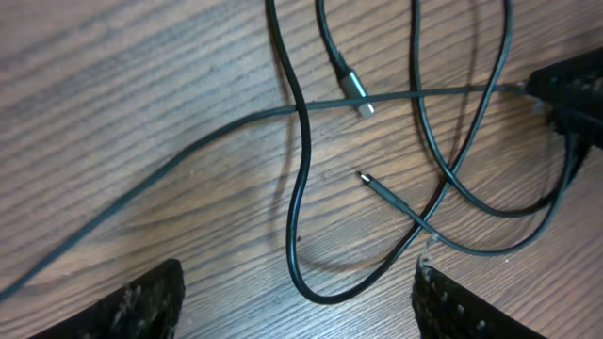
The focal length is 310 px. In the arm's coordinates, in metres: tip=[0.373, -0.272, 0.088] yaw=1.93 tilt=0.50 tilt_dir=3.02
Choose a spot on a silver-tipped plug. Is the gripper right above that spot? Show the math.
Silver-tipped plug: at (354, 90)
Going straight down, the gripper lands at: (263, 222)
Error right in the picture ~ 0.057 m
Error up in the picture ~ 0.082 m
Picture right, in the arm's axes = (cos(yaw), sin(yaw)) = (cos(1.93), sin(1.93)) = (-0.352, 0.936)
Picture up, in the arm's axes = (-sin(yaw), cos(yaw)) = (-0.936, -0.352)
Move = error right * picture right + error up * picture up = 0.057 * (-0.352, 0.936) + 0.082 * (-0.936, -0.352) = (-0.097, 0.024) m
New position = tip + move = (0.373, -0.272) + (-0.097, 0.024) = (0.276, -0.248) m
Distance to move = sqrt((-0.097)**2 + 0.024**2) = 0.100 m
Lined up (within 0.02 m)? 0.100 >= 0.02, so no
